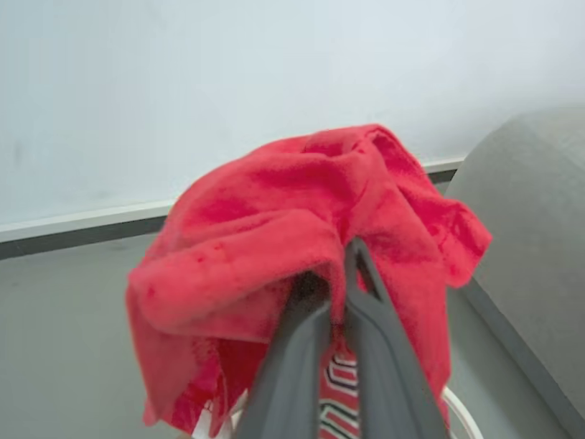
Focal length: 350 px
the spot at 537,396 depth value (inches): 20
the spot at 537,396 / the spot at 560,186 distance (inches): 14
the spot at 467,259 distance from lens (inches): 5
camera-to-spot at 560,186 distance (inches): 15
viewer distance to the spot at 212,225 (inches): 4
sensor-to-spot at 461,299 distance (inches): 25
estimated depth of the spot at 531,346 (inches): 17
